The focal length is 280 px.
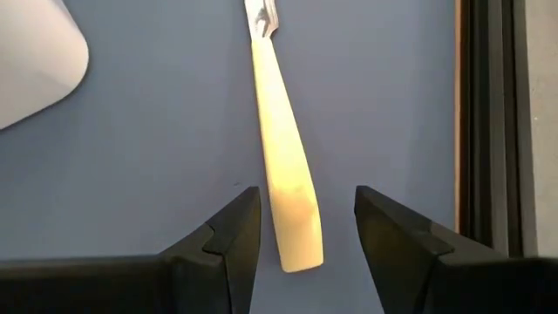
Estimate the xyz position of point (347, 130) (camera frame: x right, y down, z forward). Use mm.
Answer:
(35, -13, 139)

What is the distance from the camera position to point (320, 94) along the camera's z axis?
5.60 inches

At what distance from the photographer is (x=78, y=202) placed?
123mm

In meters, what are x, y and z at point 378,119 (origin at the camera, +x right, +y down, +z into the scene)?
(0.051, -0.019, 0.142)

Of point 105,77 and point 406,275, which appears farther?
point 105,77

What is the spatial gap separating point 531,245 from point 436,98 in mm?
78

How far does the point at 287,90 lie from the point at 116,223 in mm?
99

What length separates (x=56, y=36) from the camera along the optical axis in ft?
0.37

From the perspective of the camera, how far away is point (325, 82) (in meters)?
0.14

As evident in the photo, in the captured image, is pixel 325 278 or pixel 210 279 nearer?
pixel 210 279

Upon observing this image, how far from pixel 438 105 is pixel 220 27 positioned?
0.12m

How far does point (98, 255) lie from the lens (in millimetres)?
119

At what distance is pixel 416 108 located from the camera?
145mm

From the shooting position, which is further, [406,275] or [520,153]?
[520,153]

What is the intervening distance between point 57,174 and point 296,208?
0.11m

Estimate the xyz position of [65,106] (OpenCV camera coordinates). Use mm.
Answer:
(-98, -23, 131)

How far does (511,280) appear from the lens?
4.2 centimetres

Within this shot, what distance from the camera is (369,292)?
0.408ft

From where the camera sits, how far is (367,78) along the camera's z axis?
0.479 feet

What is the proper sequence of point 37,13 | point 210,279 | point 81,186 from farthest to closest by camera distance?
point 81,186
point 37,13
point 210,279

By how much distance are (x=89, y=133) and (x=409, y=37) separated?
169 millimetres

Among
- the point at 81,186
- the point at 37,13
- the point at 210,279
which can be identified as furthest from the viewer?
the point at 81,186

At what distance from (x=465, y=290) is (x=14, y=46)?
15.0cm
